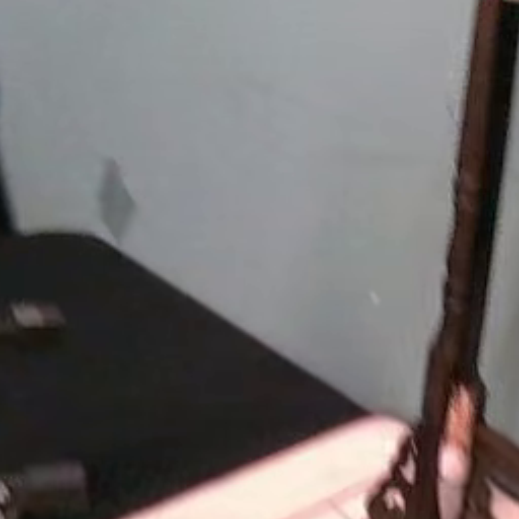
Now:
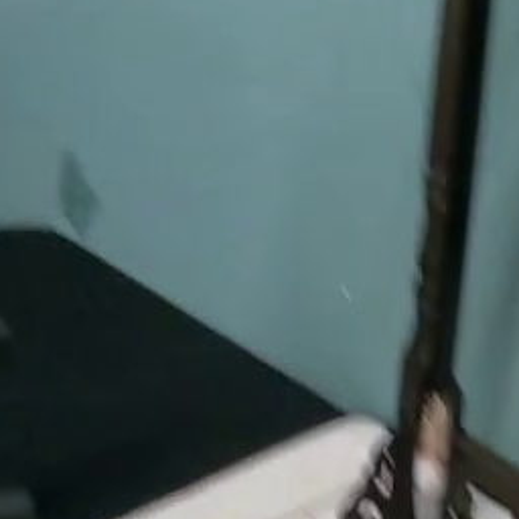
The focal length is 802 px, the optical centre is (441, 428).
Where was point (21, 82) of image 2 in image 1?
[66, 93]
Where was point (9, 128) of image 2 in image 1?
[53, 137]
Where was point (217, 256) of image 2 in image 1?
[250, 261]
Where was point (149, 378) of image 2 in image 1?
[183, 374]
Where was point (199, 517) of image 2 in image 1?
[231, 505]
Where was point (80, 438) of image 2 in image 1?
[118, 429]
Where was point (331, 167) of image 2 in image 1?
[361, 176]
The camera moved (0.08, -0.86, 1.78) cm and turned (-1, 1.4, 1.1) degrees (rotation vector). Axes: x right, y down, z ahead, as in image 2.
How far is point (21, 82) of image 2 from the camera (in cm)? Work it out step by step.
Same point in image 1: (66, 93)
Lens distortion: too large to triangulate
Depth by eye ≈ 62.0 cm
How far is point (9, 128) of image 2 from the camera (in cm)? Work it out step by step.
Same point in image 1: (53, 137)
Lens distortion: too large to triangulate
Depth by eye ≈ 66.3 cm
